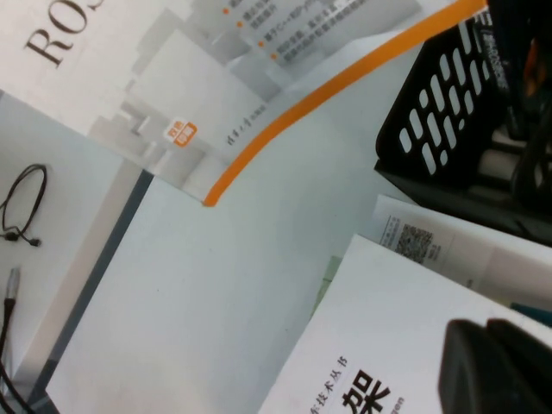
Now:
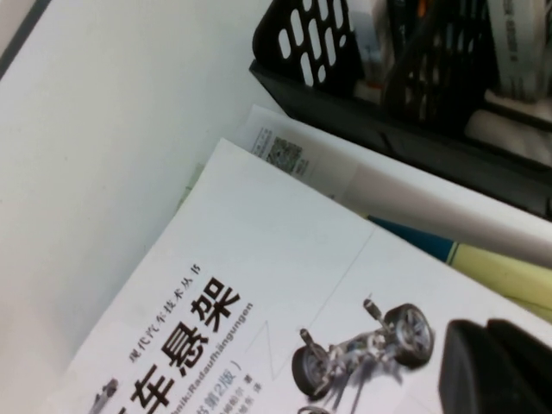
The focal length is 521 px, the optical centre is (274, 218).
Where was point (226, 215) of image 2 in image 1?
[366, 308]
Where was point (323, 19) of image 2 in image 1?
[441, 110]
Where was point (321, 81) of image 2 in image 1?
[443, 164]
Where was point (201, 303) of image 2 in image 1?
[352, 396]
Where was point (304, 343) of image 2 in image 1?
out of view
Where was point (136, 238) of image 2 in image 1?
[278, 323]
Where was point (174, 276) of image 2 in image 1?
[323, 368]
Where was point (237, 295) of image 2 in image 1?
[387, 388]
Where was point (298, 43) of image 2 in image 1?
[418, 136]
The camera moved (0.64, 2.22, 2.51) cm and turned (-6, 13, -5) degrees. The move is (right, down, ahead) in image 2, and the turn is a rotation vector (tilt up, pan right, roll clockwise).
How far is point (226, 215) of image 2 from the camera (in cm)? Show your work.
Same point in image 1: (366, 308)
Lens distortion: small
Without the rotation = (366, 308) rotated by (6, -13, 5) degrees = (241, 254)
Disparity in y = 254 - 215 = 39 px
Pixels from centre = 254 - 218 = 36 px
Depth = (focal length × move down - pixels from centre × move ahead) / disparity = (521 × 2.22 - 36 × 2.51) / 39 = (1156.62 - 90.36) / 39 = 1066.26 / 39 = 27.3 cm
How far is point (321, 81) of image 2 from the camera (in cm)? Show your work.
Same point in image 1: (443, 164)
Lens distortion: small
Without the rotation = (443, 164) rotated by (6, -13, 5) degrees = (327, 121)
Disparity in y = 121 - 81 = 40 px
Pixels from centre = 121 - 218 = -97 px
Depth = (focal length × move down - pixels from centre × move ahead) / disparity = (521 × 2.22 - (-97) × 2.51) / 40 = (1156.62 - (-243.47)) / 40 = 1400.09 / 40 = 35.0 cm
